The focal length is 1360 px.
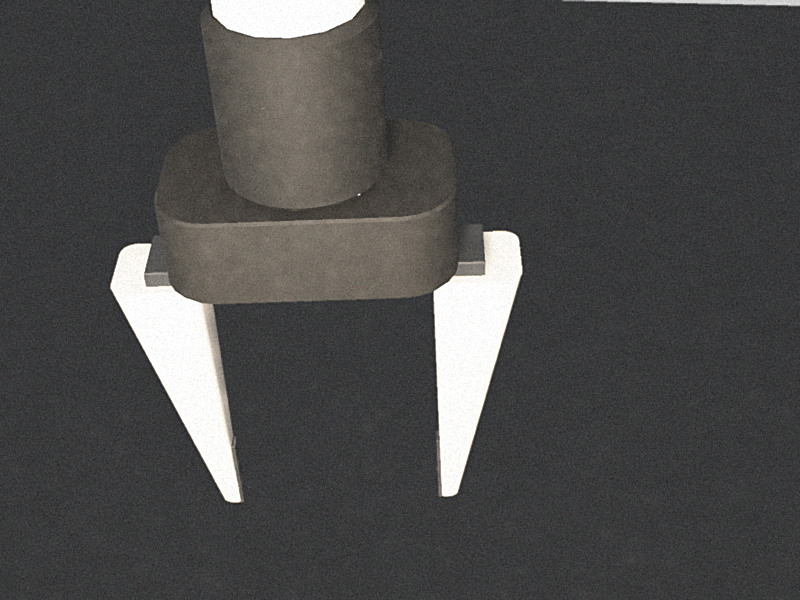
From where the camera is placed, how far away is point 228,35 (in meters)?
0.391

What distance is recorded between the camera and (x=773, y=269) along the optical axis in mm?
2890

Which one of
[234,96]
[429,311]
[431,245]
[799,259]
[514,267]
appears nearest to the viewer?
[234,96]

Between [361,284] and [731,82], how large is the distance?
3623 mm

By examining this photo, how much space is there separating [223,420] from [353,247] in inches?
4.42

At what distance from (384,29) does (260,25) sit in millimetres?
4005

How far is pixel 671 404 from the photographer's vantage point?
2447mm

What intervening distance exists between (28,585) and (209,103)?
1.982 m

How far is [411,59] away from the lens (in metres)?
4.065

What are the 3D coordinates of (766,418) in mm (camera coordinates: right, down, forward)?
(650, 210, 2405)

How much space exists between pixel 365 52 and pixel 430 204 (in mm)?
53

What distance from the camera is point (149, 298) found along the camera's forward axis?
0.457 meters

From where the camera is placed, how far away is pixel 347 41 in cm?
39.1

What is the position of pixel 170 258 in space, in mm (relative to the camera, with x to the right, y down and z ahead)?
(-74, -13, 435)

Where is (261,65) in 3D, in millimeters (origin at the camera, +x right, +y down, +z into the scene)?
(-40, -67, 389)

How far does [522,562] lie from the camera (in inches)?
81.67

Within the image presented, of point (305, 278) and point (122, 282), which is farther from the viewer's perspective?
point (122, 282)

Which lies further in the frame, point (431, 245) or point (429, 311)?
point (429, 311)

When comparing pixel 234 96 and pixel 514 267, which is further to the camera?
pixel 514 267

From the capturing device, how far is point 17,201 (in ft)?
10.560

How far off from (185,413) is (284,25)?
171mm

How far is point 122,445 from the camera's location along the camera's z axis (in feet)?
7.712

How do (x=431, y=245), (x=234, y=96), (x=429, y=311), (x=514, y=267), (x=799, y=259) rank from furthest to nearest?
(x=799, y=259) > (x=429, y=311) > (x=514, y=267) > (x=431, y=245) > (x=234, y=96)
